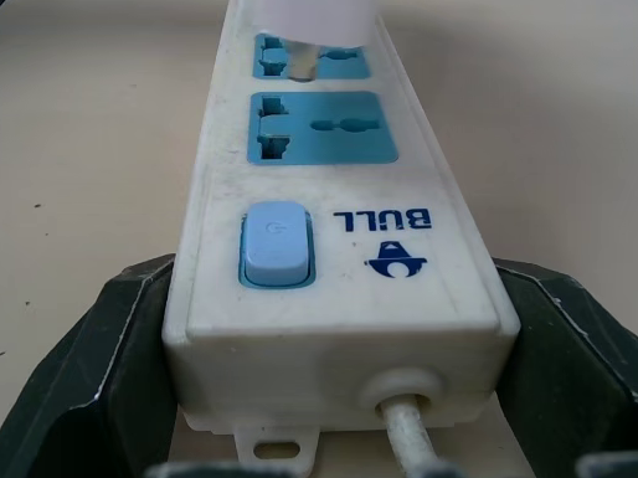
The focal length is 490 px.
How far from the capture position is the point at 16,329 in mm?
106

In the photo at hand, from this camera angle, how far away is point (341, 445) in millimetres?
98

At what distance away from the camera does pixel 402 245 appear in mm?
85

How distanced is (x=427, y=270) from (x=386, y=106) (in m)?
0.054

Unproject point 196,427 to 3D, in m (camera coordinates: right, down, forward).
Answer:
(-0.022, 0.034, 0.087)

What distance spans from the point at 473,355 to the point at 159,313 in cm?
4.9

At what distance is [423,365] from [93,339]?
49mm

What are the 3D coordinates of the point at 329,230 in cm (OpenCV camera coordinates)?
(0.2, -0.2, 8.7)

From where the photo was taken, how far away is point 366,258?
0.269ft

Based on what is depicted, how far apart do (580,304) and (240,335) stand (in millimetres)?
48

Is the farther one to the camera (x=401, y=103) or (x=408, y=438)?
(x=401, y=103)

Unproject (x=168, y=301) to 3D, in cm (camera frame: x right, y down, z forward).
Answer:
(-2.4, 1.0, 7.6)

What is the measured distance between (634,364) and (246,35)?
0.437 feet

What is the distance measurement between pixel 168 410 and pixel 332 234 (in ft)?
0.129

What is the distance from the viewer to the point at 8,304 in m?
0.110

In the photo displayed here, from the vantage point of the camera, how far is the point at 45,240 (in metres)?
0.126

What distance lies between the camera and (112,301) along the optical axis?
7.0cm

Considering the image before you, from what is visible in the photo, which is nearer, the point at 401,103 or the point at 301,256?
the point at 301,256

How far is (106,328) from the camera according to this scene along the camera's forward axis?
0.065 metres

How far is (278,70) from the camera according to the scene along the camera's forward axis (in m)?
0.135
